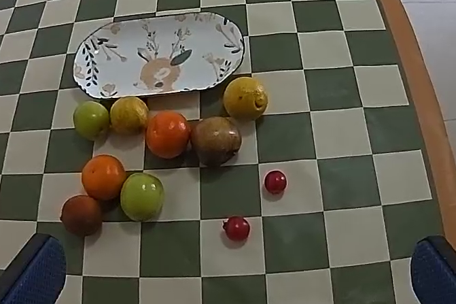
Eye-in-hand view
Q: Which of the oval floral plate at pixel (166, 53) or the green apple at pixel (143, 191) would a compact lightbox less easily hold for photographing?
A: The oval floral plate
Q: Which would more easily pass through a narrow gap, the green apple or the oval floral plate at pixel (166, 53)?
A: The green apple
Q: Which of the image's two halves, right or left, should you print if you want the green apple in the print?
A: Left
